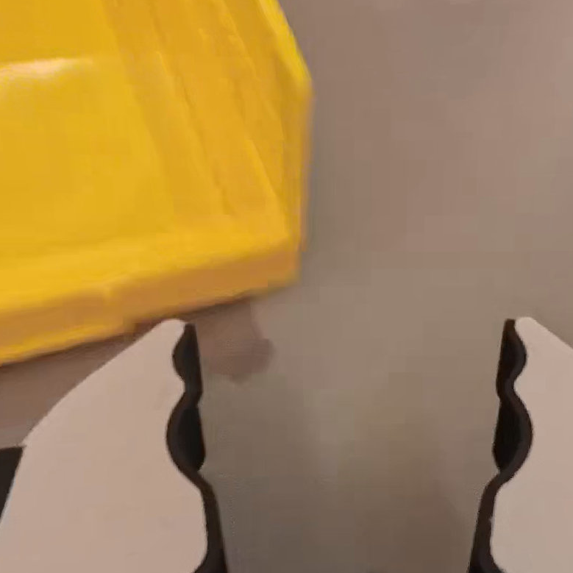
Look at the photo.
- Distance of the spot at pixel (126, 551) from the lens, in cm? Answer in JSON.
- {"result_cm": 7.2}
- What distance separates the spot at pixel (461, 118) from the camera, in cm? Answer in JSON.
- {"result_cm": 31.7}
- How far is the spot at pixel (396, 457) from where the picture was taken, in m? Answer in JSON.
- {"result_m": 0.215}
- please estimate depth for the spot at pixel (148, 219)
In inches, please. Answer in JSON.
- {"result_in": 10.5}
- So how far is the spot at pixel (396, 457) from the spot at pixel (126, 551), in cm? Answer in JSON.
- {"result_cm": 16.0}
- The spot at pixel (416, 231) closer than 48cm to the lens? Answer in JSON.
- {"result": true}
